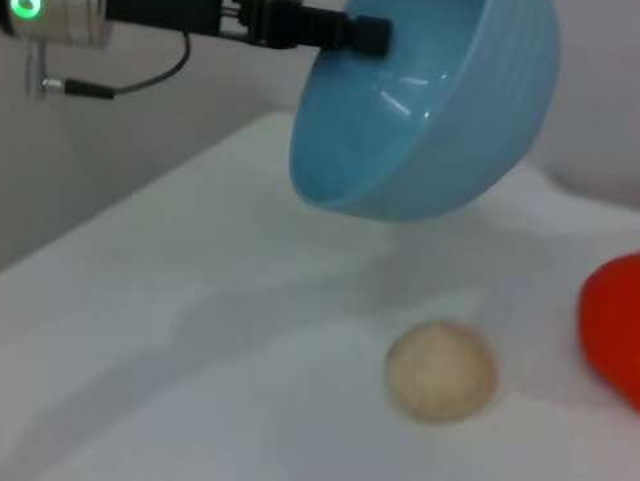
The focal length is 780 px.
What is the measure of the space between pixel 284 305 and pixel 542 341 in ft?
0.63

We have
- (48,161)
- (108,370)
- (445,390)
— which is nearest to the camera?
(445,390)

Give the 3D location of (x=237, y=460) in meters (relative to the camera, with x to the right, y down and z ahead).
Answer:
(-0.048, 0.129, 0.457)

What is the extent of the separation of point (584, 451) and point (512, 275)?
154 millimetres

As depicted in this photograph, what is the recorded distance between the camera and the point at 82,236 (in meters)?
0.78

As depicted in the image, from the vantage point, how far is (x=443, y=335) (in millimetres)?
424

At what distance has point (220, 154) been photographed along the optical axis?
0.84 meters

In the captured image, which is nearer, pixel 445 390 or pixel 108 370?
pixel 445 390

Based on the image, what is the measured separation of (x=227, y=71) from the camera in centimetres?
88.9

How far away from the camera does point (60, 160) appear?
1.11 m

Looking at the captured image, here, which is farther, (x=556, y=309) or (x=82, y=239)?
(x=82, y=239)

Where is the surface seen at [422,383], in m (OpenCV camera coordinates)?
(0.055, 0.076, 0.418)

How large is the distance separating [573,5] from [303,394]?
305 mm

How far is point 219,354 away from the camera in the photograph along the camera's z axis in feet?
1.80

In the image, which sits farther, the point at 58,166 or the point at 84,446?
the point at 58,166

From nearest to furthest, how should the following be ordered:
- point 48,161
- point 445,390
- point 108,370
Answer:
point 445,390 < point 108,370 < point 48,161

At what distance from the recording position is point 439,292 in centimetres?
53.0

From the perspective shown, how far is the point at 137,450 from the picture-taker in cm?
49.3

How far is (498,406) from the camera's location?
43.2 centimetres

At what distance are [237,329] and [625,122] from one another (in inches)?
12.01

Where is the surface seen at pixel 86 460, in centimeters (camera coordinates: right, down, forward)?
(-15.0, 14.1, 50.0)

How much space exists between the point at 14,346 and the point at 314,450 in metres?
0.32

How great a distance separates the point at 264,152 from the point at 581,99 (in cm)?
34.7
